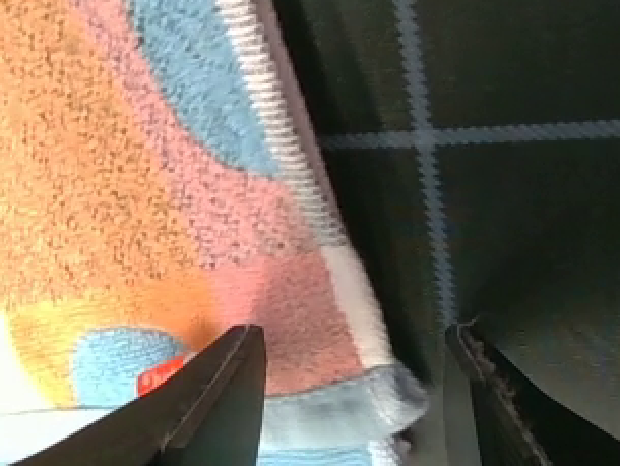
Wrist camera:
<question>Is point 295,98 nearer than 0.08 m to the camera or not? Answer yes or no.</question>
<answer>no</answer>
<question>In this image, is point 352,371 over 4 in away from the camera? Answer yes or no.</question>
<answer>yes</answer>
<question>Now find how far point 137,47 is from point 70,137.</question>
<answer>26 mm</answer>
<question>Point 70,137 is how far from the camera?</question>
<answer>155 mm</answer>
